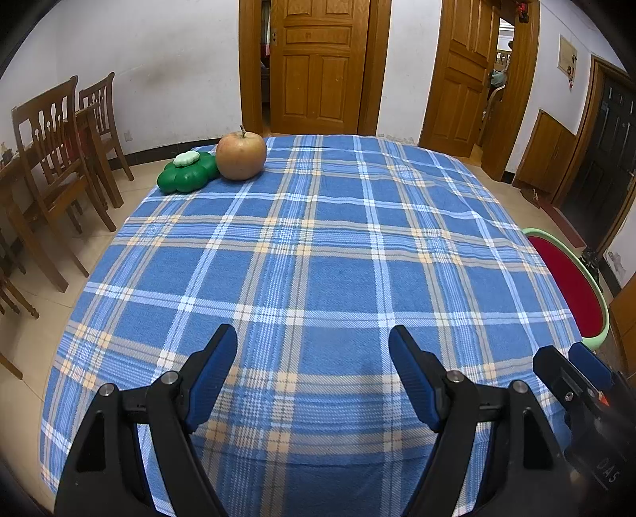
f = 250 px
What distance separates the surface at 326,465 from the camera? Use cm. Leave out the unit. 10.1
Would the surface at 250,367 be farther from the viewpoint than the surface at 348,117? No.
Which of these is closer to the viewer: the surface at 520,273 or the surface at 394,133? surface at 520,273
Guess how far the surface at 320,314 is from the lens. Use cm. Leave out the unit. 17.1
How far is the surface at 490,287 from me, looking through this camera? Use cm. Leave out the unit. 19.3
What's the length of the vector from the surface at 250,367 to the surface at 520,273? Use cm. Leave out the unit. 28.8
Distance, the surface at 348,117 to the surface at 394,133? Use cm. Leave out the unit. 40.0
